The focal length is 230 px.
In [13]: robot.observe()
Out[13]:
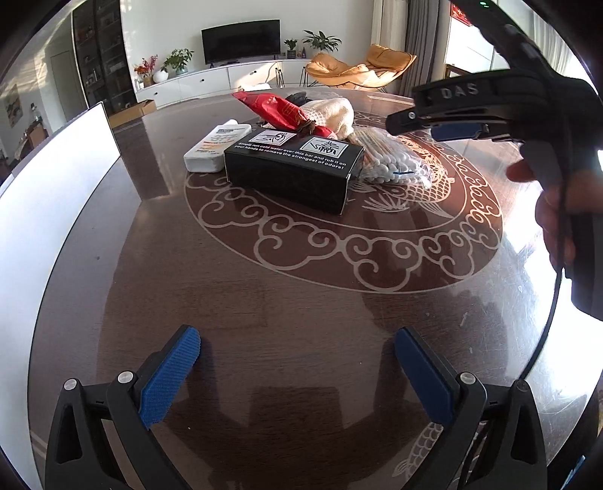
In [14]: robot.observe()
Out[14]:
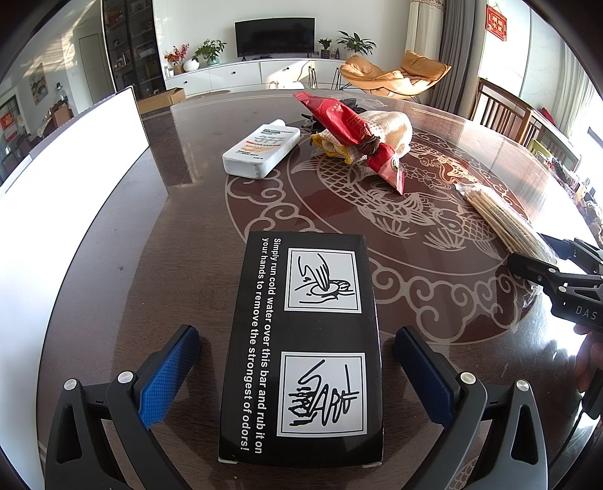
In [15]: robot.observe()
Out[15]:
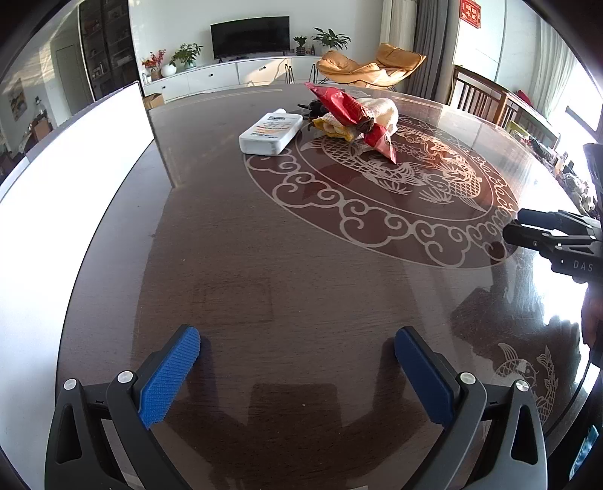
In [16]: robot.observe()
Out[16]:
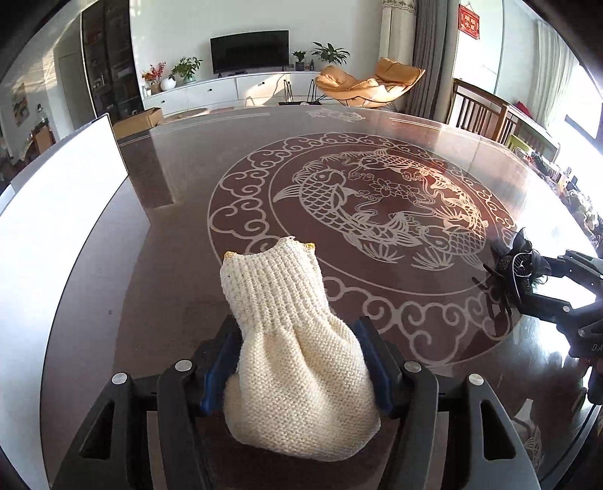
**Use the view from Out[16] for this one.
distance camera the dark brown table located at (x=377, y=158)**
10.5 in

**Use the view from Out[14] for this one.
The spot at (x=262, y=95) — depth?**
15.1 in

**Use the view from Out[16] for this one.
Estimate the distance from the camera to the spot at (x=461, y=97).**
54.4 in

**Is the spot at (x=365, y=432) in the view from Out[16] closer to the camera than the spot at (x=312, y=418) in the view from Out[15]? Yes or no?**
Yes

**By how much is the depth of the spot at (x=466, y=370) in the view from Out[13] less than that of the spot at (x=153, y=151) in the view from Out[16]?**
8.4 in

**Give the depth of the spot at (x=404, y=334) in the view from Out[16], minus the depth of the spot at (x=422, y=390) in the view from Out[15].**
2.0 in

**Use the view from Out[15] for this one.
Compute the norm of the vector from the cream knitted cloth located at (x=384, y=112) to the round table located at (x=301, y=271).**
9.1 in

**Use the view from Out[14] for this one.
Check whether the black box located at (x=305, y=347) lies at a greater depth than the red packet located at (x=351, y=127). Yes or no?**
No

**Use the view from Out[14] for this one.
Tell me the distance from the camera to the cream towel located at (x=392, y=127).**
7.7 in

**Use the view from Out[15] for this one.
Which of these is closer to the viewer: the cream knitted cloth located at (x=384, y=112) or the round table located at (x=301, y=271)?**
The round table

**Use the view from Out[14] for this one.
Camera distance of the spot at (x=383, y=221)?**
6.6 in

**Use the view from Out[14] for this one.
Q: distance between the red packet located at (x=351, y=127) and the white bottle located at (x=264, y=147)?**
3.3 in

